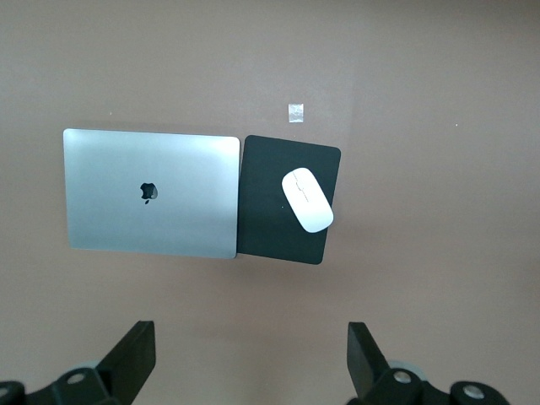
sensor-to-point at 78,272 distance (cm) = 60.6
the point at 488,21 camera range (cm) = 50.5
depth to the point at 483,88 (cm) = 52.1
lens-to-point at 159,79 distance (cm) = 54.1
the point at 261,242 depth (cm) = 57.9
